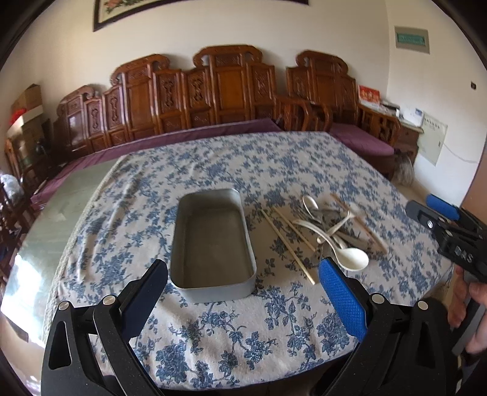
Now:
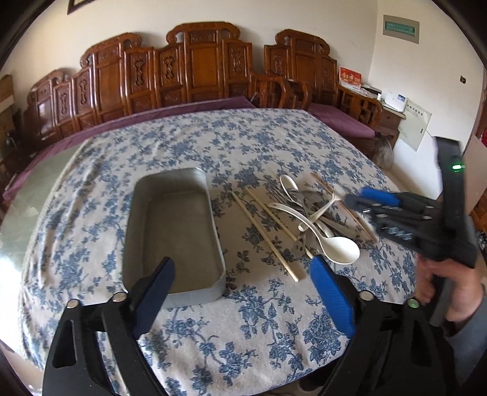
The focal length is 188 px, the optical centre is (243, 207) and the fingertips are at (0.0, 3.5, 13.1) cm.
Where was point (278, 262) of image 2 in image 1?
[299, 268]
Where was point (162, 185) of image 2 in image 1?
[201, 202]
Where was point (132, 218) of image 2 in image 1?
[177, 229]
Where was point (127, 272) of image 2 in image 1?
[174, 273]
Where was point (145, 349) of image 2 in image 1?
[180, 336]
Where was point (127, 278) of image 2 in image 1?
[174, 277]
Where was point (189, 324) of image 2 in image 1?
[222, 316]
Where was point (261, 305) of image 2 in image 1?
[283, 302]
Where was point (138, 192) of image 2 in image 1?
[180, 207]
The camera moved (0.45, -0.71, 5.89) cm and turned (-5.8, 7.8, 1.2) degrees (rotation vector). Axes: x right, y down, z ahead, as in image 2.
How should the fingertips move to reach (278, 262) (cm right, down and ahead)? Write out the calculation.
In image 1: (299, 268)
Lens distortion: too large to triangulate
Estimated depth ~ 25.6 cm
Right of the camera ~ 4.9 cm
Down from the camera ~ 7.8 cm
From the fingertips = (right, down, depth) - fingertips = (4.9, 7.8, 25.6) - (0.0, 3.5, 13.1) = (4.9, 4.3, 12.5) cm
If I closed now, would that point be between the fingertips? no
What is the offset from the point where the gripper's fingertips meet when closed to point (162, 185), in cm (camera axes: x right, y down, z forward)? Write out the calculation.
In image 1: (201, 202)
Lens distortion: too large to triangulate
Estimated depth ~ 31.3 cm
Right of the camera ~ -14.5 cm
Down from the camera ~ -3.9 cm
From the fingertips = (right, down, depth) - fingertips = (-14.5, -3.9, 31.3) - (0.0, 3.5, 13.1) = (-14.5, -7.4, 18.2) cm
If I closed now, would that point be between the fingertips? no
